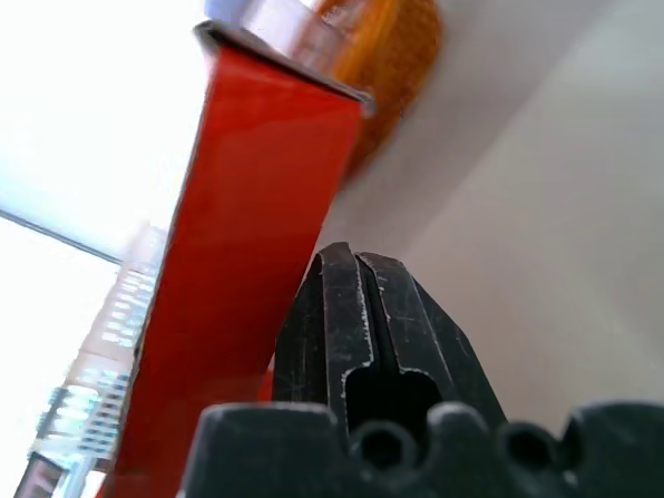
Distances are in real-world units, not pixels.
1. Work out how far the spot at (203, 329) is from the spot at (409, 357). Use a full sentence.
The spot at (203, 329) and the spot at (409, 357) sit about 0.037 metres from each other.
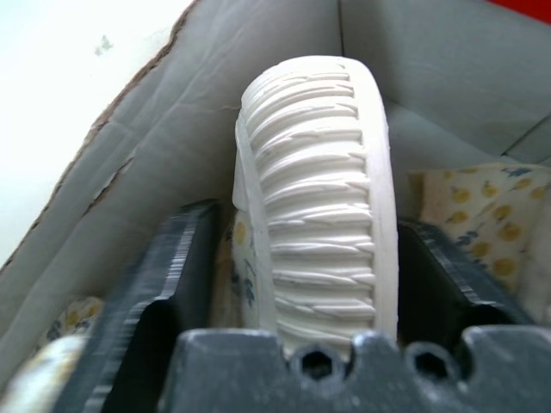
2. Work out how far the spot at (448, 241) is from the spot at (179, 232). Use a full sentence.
The spot at (448, 241) and the spot at (179, 232) sit about 0.056 metres from each other.
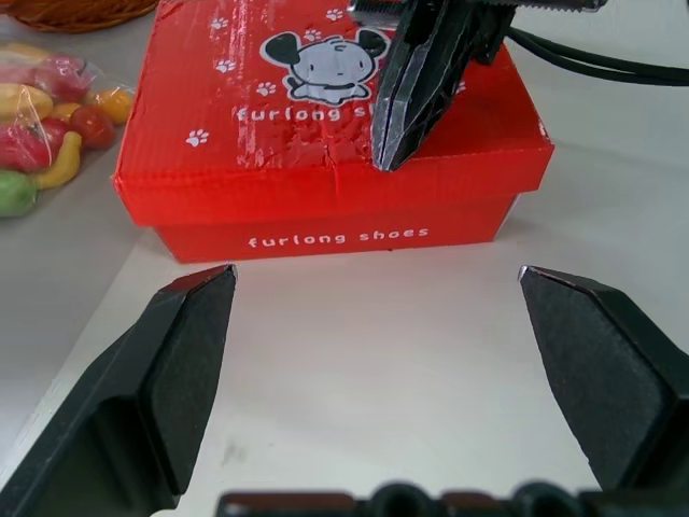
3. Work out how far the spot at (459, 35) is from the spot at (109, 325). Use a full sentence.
The spot at (459, 35) and the spot at (109, 325) sit about 0.230 metres from each other.
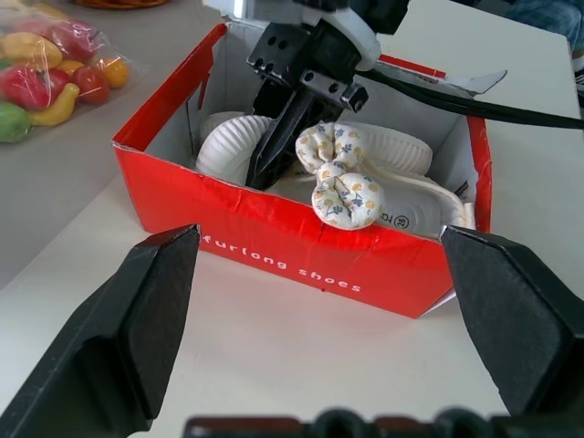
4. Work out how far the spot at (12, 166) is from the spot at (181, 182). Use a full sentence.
The spot at (12, 166) and the spot at (181, 182) sit about 0.168 metres from each other.
